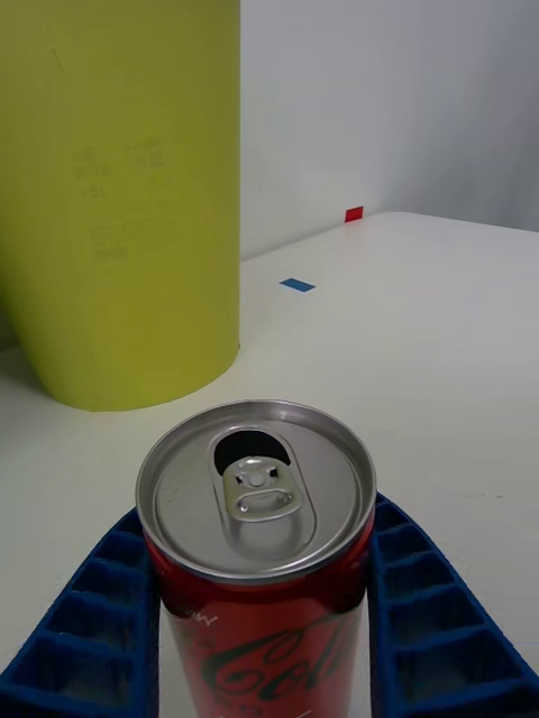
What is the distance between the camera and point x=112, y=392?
Around 28.6 cm

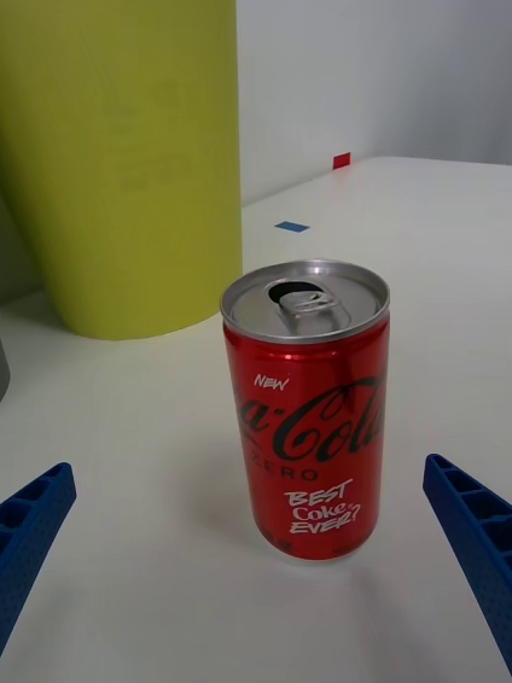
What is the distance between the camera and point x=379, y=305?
Around 13.9 cm

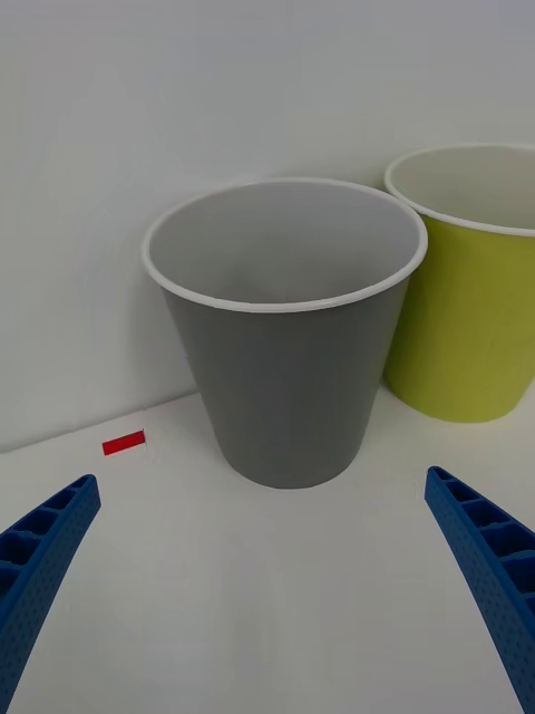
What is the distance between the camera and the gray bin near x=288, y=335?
Around 26.7 cm

